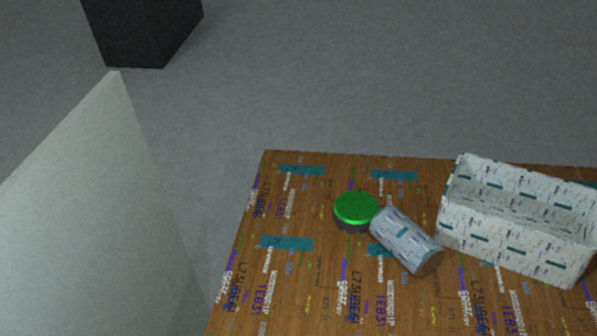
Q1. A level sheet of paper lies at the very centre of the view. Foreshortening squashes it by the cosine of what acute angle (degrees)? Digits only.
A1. 48

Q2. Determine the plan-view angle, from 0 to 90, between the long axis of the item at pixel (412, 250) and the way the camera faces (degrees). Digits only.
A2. 31

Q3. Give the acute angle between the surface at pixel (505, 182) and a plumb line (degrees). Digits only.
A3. 0

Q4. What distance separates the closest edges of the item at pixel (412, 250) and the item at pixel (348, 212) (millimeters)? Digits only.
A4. 9

